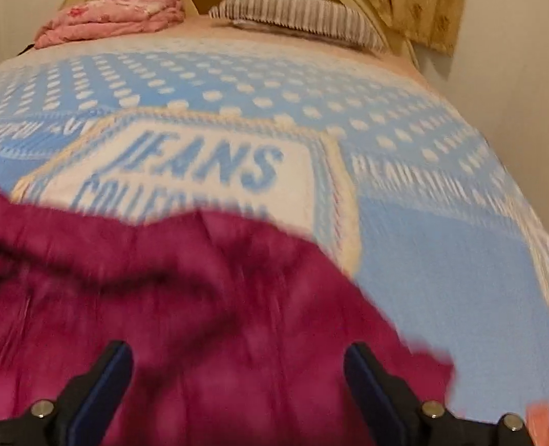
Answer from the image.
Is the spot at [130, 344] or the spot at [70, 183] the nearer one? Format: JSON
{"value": "spot at [130, 344]"}
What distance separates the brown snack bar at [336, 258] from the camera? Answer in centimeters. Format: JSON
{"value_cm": null}
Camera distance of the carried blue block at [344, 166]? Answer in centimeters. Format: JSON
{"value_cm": null}
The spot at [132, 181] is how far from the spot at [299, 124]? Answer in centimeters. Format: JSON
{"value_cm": 22.4}
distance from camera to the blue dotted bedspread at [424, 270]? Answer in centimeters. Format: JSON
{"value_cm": 23.8}
